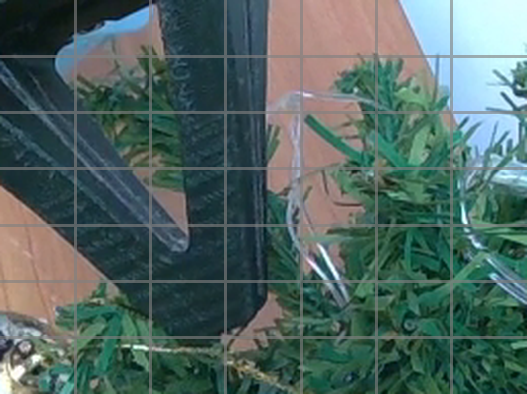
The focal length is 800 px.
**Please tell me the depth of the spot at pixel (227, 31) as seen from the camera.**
11 centimetres.

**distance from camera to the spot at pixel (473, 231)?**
13 centimetres.

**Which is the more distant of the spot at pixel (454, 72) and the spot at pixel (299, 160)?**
The spot at pixel (454, 72).

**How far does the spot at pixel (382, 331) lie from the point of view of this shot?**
14 centimetres.

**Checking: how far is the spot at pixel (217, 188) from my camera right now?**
12 centimetres.

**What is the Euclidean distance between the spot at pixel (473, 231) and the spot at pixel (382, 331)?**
2 centimetres.

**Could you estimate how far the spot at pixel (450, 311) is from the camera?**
14 centimetres.

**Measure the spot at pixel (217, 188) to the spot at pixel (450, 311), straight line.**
5 centimetres.

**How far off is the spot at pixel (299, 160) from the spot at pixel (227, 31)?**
36 centimetres.

